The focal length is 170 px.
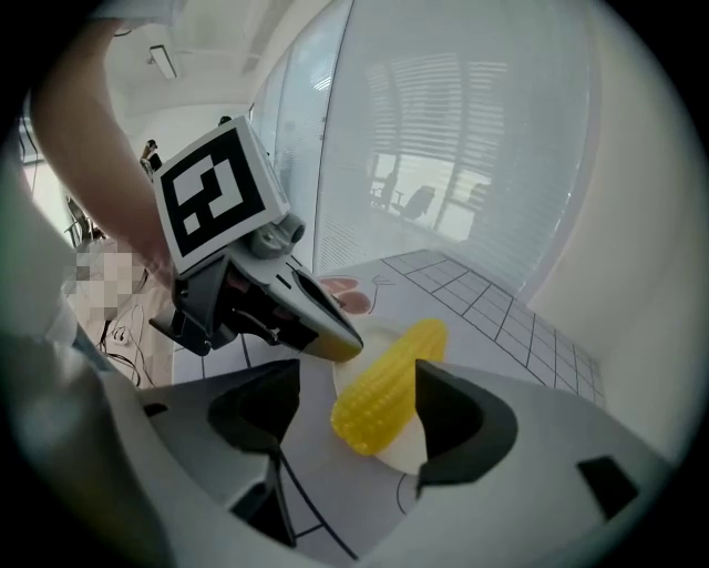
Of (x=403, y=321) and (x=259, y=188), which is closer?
(x=259, y=188)

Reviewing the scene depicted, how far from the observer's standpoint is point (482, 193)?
344mm

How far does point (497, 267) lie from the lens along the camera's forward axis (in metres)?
0.363

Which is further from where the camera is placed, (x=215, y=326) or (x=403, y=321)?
(x=403, y=321)

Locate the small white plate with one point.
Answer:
(412, 447)

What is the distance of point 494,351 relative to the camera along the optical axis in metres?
0.190

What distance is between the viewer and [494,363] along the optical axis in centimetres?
17.3

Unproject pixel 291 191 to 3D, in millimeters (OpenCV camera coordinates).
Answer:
(-518, -754, 1276)

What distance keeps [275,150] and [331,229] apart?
1.362 m

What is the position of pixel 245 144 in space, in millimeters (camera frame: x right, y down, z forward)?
(-62, -78, 71)

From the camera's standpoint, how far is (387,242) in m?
0.651

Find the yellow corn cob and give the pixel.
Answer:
(388, 389)

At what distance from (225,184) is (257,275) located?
58 millimetres

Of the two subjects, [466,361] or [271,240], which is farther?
[466,361]

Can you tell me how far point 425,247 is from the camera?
523mm

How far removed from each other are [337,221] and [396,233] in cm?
39.6

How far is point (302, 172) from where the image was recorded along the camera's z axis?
1049mm

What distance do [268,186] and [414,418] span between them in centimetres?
20.7

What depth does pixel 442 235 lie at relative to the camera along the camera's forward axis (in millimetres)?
468
